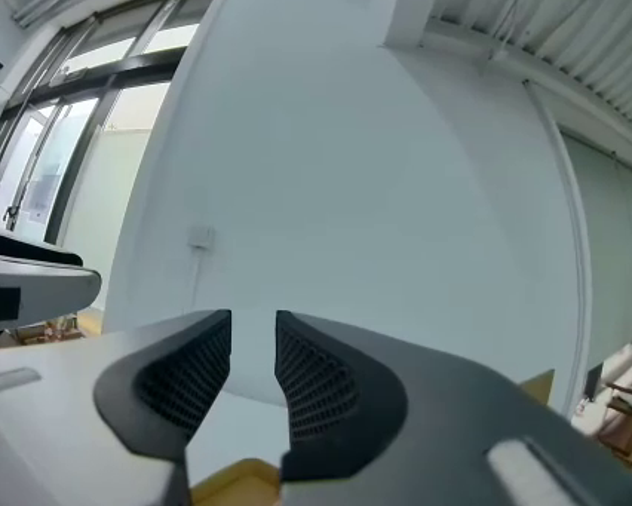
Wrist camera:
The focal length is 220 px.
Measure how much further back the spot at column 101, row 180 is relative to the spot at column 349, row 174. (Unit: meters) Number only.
0.186

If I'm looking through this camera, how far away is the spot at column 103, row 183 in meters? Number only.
1.038

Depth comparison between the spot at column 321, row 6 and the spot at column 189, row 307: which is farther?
spot at column 321, row 6

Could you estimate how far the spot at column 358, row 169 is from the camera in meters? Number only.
0.859

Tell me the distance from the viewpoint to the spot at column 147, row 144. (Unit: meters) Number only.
0.751

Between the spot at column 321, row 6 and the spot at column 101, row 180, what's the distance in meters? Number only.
1.995

